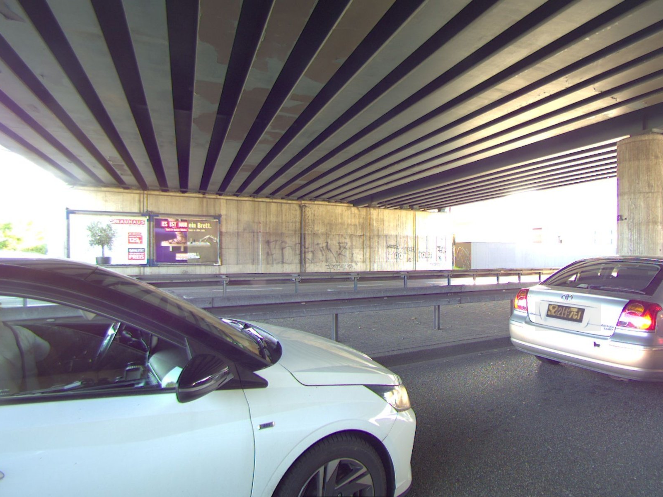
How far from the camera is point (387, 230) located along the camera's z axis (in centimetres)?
3107

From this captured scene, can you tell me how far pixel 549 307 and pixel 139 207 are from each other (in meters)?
23.1

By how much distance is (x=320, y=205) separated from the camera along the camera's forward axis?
28395 mm

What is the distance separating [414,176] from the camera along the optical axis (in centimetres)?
2101

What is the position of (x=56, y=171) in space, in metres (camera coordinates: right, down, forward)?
(-13.17, -3.54, 20.24)

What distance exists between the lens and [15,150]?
16045mm

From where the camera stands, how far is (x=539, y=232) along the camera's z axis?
70.2 m

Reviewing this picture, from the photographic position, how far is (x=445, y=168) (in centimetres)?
2214

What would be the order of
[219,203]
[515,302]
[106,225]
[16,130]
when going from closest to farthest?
[515,302]
[16,130]
[106,225]
[219,203]

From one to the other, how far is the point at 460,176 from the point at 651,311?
1818cm

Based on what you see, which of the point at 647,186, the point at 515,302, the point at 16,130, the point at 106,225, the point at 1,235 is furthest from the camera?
the point at 1,235

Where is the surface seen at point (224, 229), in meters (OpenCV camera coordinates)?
(-6.53, -1.11, 25.34)

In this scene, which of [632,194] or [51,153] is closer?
[632,194]

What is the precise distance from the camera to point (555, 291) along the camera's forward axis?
4.44 metres

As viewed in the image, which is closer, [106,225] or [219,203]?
[106,225]

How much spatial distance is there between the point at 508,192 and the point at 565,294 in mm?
25042

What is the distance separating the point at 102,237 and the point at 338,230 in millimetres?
14359

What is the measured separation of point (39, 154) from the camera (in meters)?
18.0

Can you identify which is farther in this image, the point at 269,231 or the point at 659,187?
the point at 269,231

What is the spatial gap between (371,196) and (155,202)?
595 inches

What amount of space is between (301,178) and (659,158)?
15139 millimetres

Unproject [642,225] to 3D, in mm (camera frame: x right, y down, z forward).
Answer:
(9260, -660, 11735)

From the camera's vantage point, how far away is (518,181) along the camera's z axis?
22.6 meters
